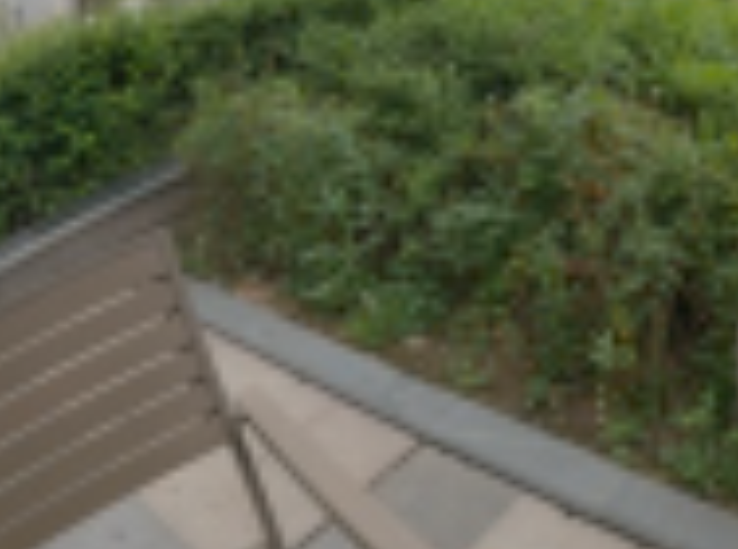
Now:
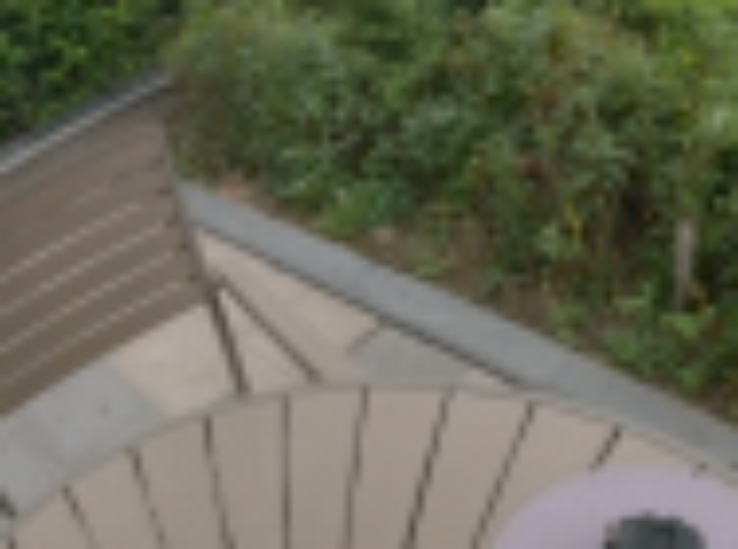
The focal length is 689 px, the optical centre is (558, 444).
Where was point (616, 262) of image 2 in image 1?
[671, 370]
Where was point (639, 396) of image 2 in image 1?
[703, 514]
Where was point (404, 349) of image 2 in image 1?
[445, 470]
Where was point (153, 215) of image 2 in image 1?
[166, 340]
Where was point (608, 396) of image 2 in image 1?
[671, 517]
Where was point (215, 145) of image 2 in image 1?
[231, 244]
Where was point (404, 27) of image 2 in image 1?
[426, 116]
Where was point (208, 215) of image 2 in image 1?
[225, 319]
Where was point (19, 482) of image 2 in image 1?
out of view
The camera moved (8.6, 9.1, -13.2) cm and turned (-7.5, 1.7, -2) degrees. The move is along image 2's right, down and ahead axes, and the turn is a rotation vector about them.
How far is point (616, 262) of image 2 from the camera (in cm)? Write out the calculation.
Same point in image 1: (671, 370)
Lens distortion: small
Corrected for the turn = (671, 370) rotated by (7.5, -1.7, 2) degrees = (657, 281)
Disparity in x = 657 - 616 = 41 px
Pixels from centre = 657 - 558 = 99 px
Depth = (focal length * move right - pixels from centre * move ahead) / disparity = (689 * 8.6 - 99 * (-13.2)) / 41 = (5925.4 - (-1306.8)) / 41 = 7232.2 / 41 = 176.4 cm
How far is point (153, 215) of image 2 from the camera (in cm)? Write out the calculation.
Same point in image 1: (166, 340)
Lens distortion: too large to triangulate
Estimated depth ≈ 83.0 cm
